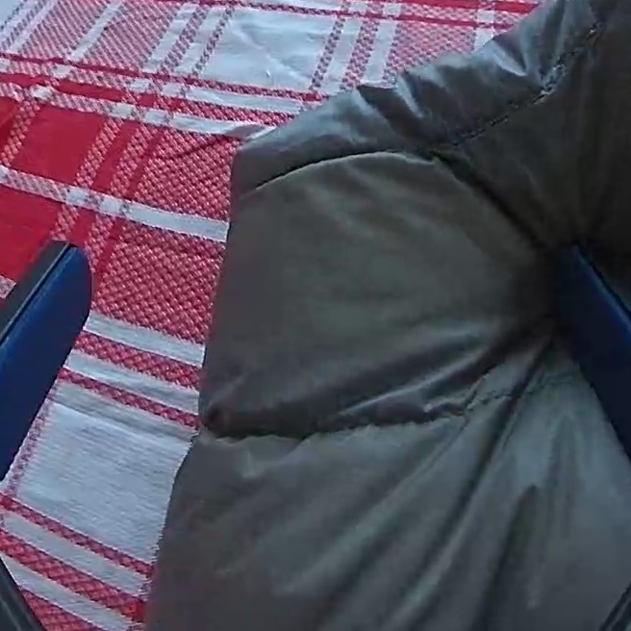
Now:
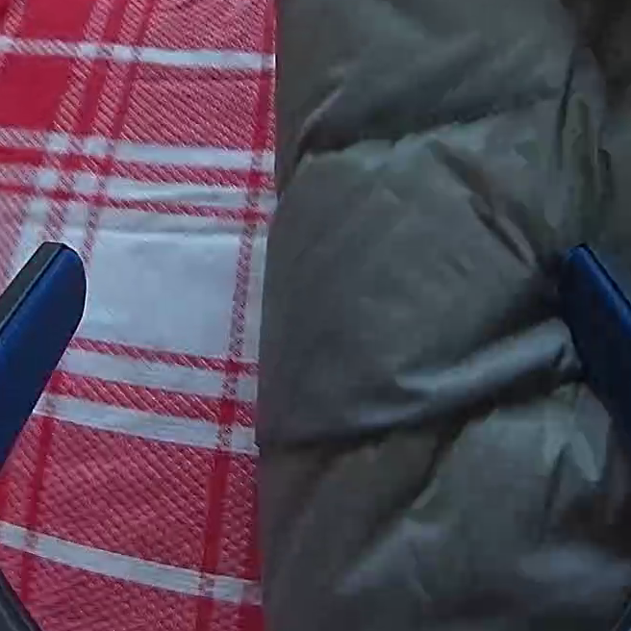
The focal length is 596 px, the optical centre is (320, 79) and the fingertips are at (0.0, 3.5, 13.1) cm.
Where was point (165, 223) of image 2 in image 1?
[118, 412]
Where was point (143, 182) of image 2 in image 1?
[105, 362]
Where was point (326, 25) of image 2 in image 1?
[256, 282]
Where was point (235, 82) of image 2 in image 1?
[218, 260]
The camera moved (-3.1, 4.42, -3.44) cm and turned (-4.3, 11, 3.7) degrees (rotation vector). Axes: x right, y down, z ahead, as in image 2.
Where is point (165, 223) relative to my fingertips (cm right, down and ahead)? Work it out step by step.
Match in image 1: (118, 412)
Lens distortion: too large to triangulate
Depth ≈ 16.8 cm
Right of the camera ≈ -4.6 cm
Down from the camera ≈ 4.3 cm
From the fingertips = (right, down, depth) - fingertips = (-4.6, 4.3, 16.8) - (0.0, 3.5, 13.1) = (-4.6, 0.8, 3.7) cm
Between the fingers? no
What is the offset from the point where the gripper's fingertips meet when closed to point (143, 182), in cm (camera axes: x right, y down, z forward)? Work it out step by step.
Match in image 1: (105, 362)
Lens distortion: too large to triangulate
Depth ≈ 17.6 cm
Right of the camera ≈ -5.5 cm
Down from the camera ≈ 3.2 cm
From the fingertips = (right, down, depth) - fingertips = (-5.5, 3.2, 17.6) - (0.0, 3.5, 13.1) = (-5.5, -0.3, 4.5) cm
Between the fingers? no
